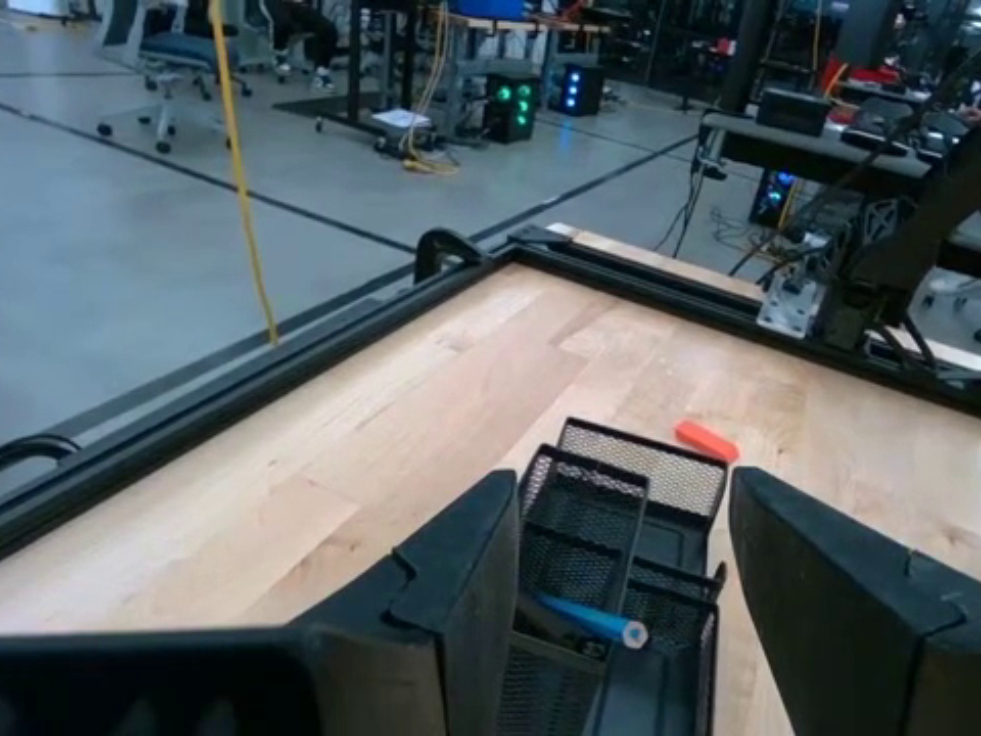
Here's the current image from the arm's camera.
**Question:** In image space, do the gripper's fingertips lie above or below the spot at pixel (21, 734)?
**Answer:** above

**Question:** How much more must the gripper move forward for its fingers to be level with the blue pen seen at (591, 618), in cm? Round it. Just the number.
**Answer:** 8

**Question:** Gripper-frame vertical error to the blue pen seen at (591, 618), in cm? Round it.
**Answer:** down 9

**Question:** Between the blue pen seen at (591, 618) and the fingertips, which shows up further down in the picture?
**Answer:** the blue pen seen at (591, 618)

